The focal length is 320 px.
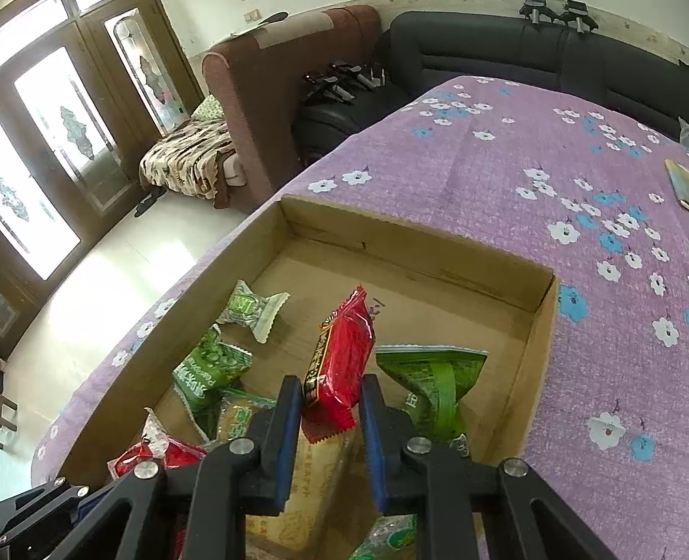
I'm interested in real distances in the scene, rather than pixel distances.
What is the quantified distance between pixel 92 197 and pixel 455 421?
3025mm

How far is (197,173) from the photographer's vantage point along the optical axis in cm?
154.0

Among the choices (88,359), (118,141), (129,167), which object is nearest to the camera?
(88,359)

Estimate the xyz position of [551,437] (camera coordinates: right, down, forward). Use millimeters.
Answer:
(108, 79, 124)

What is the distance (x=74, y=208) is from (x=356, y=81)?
2.447 meters

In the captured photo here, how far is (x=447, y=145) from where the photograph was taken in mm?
308

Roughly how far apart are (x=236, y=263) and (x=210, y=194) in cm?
156.1

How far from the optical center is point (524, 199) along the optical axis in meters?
0.236

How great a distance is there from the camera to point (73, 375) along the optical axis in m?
1.255

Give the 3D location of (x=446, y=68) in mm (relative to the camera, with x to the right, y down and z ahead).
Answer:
(446, -913, 1098)

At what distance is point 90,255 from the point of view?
2084 millimetres

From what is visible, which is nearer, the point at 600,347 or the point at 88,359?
the point at 600,347

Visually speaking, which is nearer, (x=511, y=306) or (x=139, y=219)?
(x=511, y=306)

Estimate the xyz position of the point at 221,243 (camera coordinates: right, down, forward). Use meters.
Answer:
(-0.114, -0.036, 0.281)

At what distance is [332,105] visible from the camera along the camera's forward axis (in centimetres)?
109.9

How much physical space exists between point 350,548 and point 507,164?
331 mm

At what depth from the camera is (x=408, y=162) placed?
0.294 m

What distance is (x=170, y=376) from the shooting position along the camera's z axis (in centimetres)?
18.7

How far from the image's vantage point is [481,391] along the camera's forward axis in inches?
5.85

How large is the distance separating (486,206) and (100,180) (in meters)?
2.989

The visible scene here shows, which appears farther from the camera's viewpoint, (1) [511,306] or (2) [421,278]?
(2) [421,278]

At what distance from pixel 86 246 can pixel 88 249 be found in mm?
34

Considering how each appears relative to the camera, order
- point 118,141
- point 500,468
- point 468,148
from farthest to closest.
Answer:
1. point 118,141
2. point 468,148
3. point 500,468
